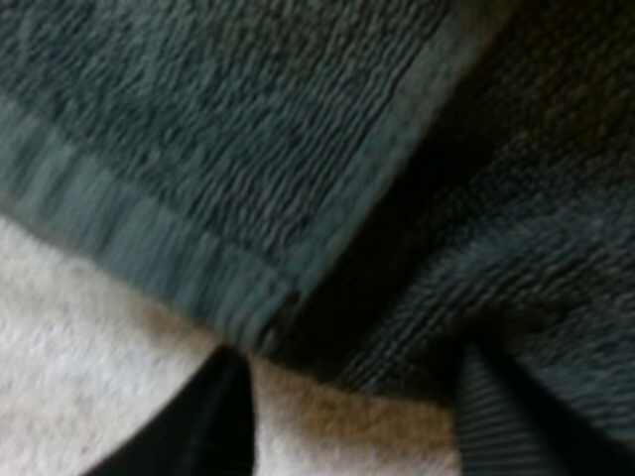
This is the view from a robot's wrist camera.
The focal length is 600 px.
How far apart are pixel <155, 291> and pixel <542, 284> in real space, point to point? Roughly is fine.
3in
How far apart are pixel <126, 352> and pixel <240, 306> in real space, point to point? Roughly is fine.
2in
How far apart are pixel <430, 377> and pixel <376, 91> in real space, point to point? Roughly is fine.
2in
